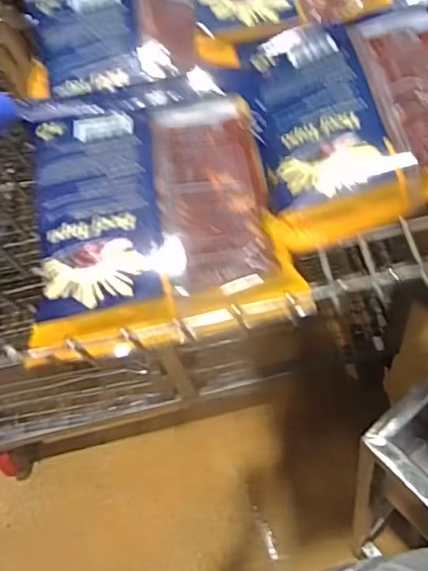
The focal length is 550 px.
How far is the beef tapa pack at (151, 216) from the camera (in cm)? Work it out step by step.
Opposite edges: (39, 302), (313, 302)
Physical size: about 15.4 cm
Apparent size = 313 - 39 = 274 px
Depth = focal length * physical size / apparent size = 550 * 15.4 / 274 = 30.9 cm
